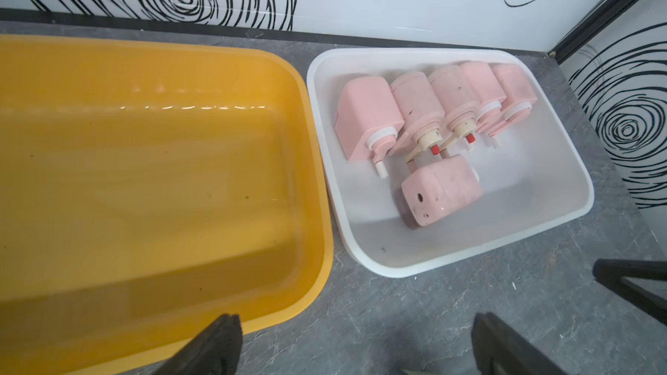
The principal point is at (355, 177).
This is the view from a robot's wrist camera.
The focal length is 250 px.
Operator: To reach the pink sharpener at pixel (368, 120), what x, y, z offset in centimetres should be added to the fingertip position? Axes are the camera's: x right, y down, z forward.
Robot: (1.4, -11.1, 16.6)
